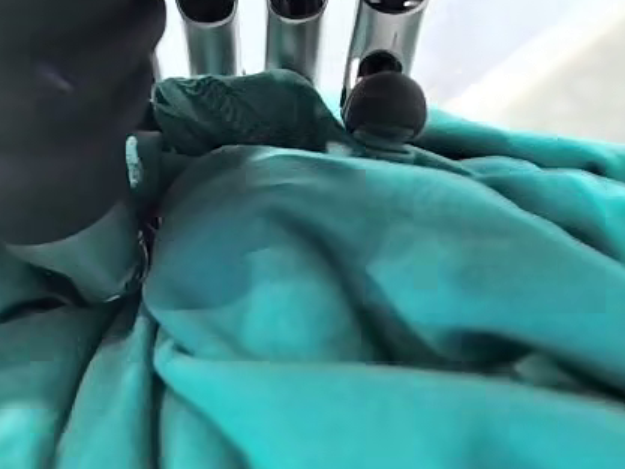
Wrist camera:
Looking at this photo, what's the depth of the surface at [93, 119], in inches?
Somewhere near 2.4 in.
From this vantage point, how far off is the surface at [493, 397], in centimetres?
7.4 cm from the camera.
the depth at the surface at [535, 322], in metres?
0.078 m, roughly.
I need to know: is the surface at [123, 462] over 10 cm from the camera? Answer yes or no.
no
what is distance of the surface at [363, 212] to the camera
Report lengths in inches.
Approximately 3.4 in.
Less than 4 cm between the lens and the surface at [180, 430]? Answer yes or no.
no
